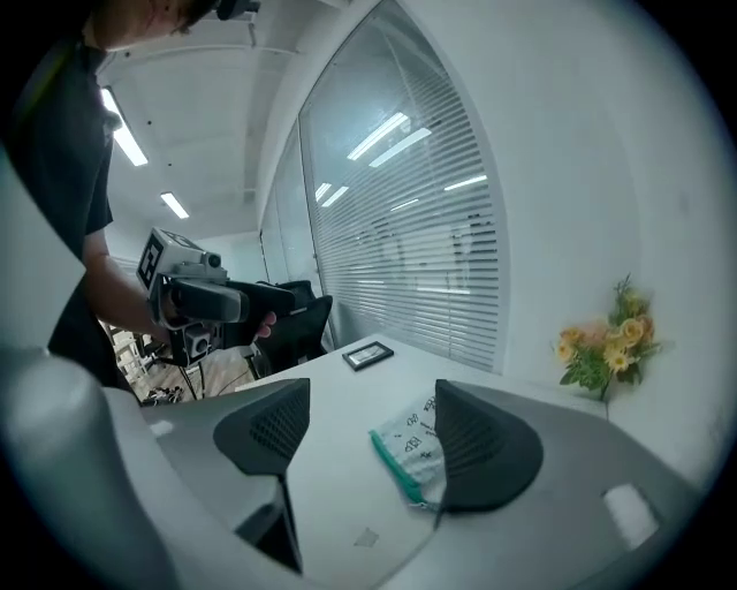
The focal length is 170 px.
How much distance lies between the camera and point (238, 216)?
3.63 m

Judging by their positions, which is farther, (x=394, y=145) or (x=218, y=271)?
(x=394, y=145)

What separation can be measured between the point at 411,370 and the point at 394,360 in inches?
3.35

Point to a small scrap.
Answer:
(364,537)

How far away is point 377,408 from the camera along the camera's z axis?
0.36 meters

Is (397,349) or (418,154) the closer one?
(418,154)

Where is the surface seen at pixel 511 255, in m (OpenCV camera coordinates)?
(0.311, -0.085, 0.314)

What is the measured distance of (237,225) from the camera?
144.12 inches

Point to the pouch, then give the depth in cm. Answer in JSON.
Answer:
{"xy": [409, 448], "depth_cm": 23.1}

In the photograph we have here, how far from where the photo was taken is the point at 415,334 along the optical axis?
64.4 cm

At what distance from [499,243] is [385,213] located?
1.345 feet

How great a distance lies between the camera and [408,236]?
1.843 feet

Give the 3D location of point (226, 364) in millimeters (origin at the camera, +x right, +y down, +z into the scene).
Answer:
(-2278, 1125, 2203)

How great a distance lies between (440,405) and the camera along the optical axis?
8.0 centimetres

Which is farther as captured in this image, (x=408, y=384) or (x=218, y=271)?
(x=408, y=384)

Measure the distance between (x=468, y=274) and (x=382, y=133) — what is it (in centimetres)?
58.6

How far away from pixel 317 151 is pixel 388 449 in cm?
138.3

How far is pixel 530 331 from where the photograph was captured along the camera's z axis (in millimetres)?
306

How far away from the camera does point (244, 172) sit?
8.879 feet
